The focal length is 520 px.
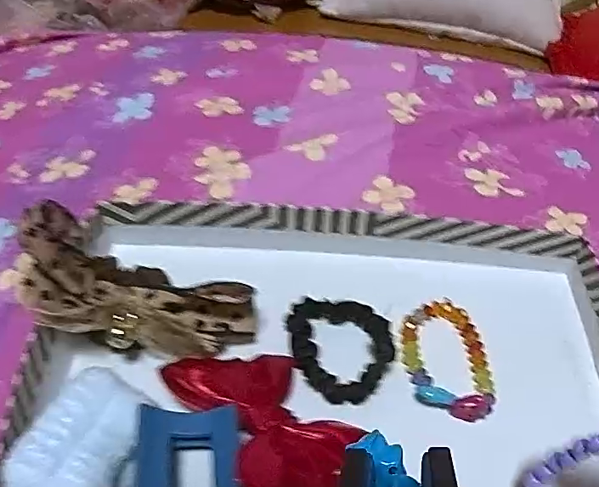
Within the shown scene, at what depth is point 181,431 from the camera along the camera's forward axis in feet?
0.736

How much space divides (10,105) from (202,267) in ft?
1.224

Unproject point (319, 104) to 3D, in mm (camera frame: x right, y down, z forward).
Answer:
(16, -135, 497)

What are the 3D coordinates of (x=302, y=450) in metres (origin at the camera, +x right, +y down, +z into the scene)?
(-0.001, 0.091, 0.220)

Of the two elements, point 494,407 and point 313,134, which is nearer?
point 494,407

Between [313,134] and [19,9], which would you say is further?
[19,9]

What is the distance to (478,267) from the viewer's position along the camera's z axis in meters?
0.337

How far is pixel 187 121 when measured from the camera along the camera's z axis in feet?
1.554

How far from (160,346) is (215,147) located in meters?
0.220

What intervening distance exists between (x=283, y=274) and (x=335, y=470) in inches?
5.55

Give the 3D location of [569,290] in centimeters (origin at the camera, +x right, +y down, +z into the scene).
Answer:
(18.6, 2.9, 32.7)

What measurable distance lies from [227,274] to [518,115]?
13.03 inches

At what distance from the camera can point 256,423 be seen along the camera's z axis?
22.9cm

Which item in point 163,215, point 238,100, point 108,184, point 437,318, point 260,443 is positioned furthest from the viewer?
point 238,100

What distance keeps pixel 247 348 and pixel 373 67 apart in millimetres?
392

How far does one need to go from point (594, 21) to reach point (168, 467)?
88.5 centimetres

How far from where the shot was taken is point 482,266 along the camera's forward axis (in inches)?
13.27

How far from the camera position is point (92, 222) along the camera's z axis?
1.023 ft

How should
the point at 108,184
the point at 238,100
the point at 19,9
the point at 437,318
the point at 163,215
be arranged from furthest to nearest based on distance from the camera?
the point at 19,9 > the point at 238,100 > the point at 108,184 > the point at 163,215 > the point at 437,318

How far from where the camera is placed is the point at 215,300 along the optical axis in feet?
0.928

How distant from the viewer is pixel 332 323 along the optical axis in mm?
300

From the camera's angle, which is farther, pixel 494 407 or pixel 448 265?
pixel 448 265

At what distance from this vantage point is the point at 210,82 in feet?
1.759
